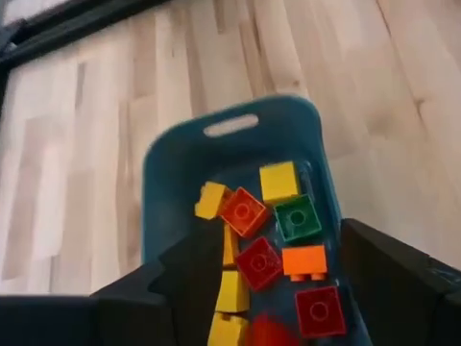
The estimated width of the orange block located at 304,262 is 0.02 m.
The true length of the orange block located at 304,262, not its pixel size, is 0.03 m.
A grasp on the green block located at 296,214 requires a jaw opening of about 0.03 m.
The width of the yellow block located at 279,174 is 0.03 m.
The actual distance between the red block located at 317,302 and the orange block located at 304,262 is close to 0.03 m.
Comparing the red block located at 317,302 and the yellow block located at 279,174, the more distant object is the yellow block.
